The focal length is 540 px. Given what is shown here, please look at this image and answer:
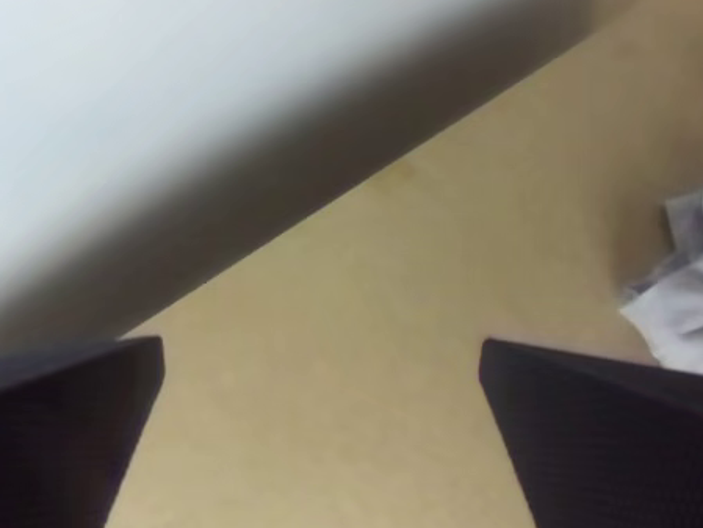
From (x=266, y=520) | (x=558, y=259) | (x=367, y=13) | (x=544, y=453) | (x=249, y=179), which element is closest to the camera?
(x=544, y=453)

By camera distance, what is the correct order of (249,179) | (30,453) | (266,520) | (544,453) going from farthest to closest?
(249,179)
(266,520)
(544,453)
(30,453)

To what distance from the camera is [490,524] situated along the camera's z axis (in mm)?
313

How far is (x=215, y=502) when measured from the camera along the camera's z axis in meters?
0.329

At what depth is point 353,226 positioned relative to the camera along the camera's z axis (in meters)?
0.419

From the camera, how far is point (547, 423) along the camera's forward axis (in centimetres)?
8.5

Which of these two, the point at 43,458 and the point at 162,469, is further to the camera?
the point at 162,469

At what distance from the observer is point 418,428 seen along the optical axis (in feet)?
1.136

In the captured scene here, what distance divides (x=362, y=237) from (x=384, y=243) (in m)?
0.018

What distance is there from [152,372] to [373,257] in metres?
0.309

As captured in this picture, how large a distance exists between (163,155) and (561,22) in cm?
72.5

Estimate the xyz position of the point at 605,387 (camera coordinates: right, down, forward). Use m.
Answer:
(0.035, 0.018, 0.068)

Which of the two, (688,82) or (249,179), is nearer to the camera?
(688,82)

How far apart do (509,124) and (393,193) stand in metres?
0.129

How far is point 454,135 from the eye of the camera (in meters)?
0.454

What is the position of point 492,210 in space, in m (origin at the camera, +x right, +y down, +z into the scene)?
(0.112, -0.041, 0.417)

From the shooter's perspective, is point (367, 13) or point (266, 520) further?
point (367, 13)

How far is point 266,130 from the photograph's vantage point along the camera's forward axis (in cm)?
61.9

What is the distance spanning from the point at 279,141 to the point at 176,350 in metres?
0.344

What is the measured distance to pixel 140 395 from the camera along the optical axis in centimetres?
9.7

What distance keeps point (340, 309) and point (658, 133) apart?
339 millimetres

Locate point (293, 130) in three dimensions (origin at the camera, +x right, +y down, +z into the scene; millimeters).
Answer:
(-71, -163, 646)

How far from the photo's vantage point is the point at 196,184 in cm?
61.1
